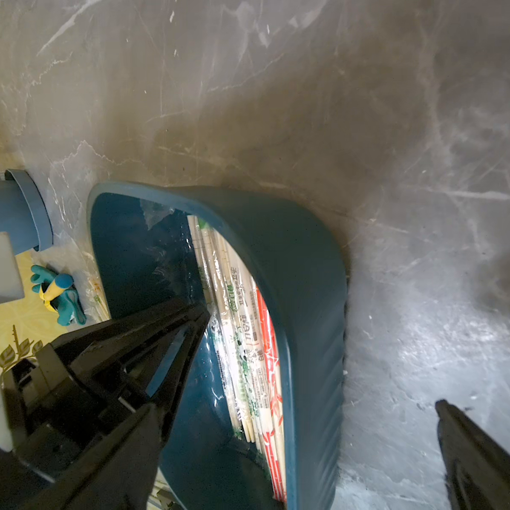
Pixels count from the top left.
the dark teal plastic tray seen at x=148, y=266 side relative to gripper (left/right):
Left
